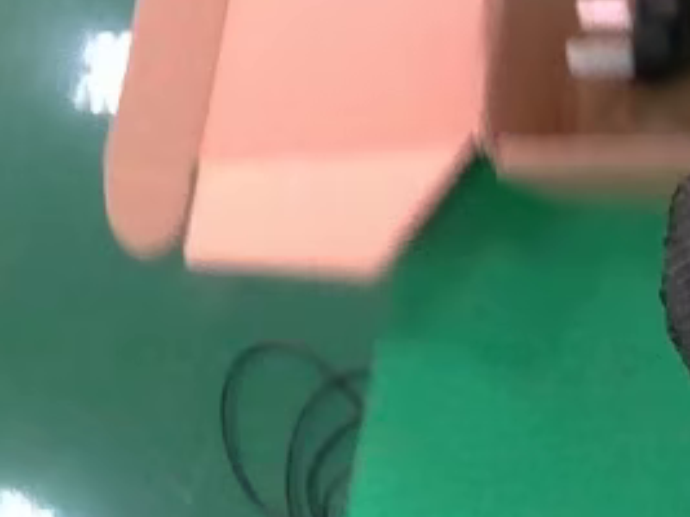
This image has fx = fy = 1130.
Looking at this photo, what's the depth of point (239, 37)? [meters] 0.469
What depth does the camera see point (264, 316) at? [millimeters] 1358
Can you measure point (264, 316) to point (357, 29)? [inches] 37.6
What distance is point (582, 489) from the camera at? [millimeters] 368
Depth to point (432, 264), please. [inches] 16.0
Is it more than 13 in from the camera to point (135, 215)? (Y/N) Y.
